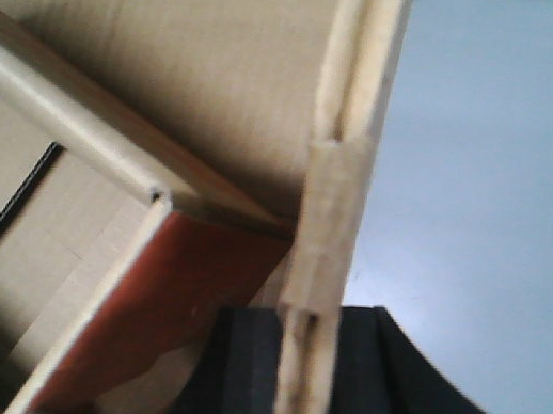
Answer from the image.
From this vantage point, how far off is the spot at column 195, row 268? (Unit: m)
roughly 0.151 m
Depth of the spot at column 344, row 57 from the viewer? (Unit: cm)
roughly 8.5 cm
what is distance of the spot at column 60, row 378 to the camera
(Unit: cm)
roughly 13.3 cm
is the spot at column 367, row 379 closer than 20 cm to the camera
yes
